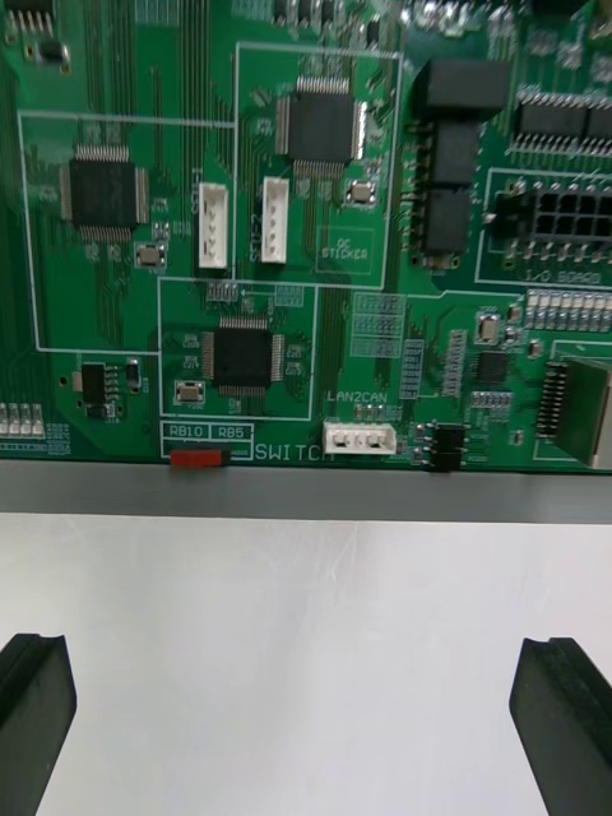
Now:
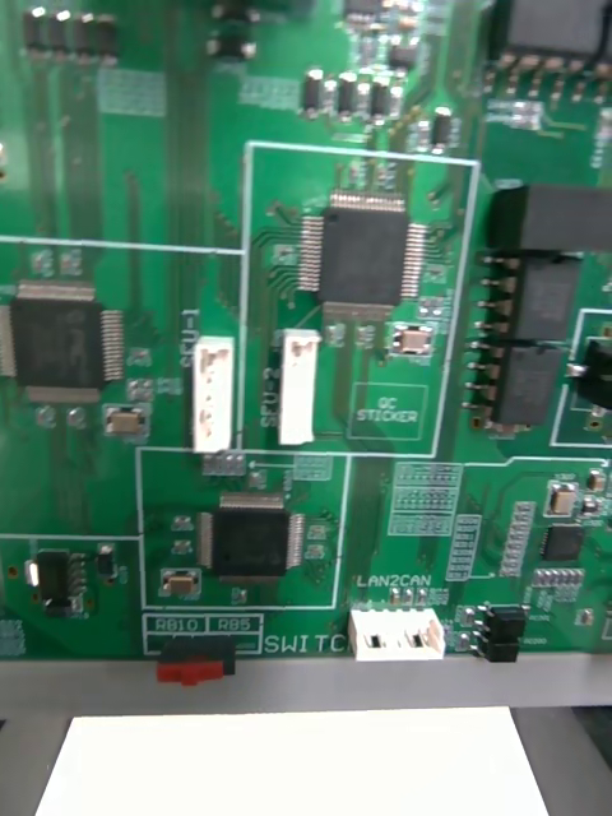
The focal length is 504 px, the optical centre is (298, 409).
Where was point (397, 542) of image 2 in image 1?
[358, 362]
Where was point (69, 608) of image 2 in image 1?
[104, 414]
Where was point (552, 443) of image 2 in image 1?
[476, 279]
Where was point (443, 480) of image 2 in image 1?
[391, 308]
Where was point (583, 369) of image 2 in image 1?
[494, 216]
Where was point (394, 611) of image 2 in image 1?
[358, 423]
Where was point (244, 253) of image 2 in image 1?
[234, 125]
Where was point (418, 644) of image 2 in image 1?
[377, 446]
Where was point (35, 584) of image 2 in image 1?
[79, 392]
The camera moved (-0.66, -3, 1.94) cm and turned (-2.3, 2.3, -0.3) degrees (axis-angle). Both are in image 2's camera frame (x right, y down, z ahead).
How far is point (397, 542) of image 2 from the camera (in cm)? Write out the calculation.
Same point in image 1: (358, 362)
Lens distortion: small
Corrected for the turn = (358, 362) rotated by (2.3, -2.3, 0.3) degrees = (338, 342)
Shift in y = 342 − 542 = -200 px
Pixels from centre = 342 − 409 = -67 px
Depth = (focal length × move down − pixels from centre × move ahead) / shift = (504 × (-3) − (-67) × 1.94) / (-200) = (-1512 − (-129.98)) / (-200) = -1382.02 / (-200) = 6.9 cm
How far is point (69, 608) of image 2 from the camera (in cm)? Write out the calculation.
Same point in image 1: (104, 414)
Lens distortion: small
Corrected for the turn = (104, 414) rotated by (2.3, -2.3, 0.3) degrees = (80, 393)
Shift in y = 393 − 608 = -215 px
Pixels from centre = 393 − 409 = -16 px
Depth = (focal length × move down − pixels from centre × move ahead) / shift = (504 × (-3) − (-16) × 1.94) / (-215) = (-1512 − (-31.04)) / (-215) = -1480.96 / (-215) = 6.9 cm
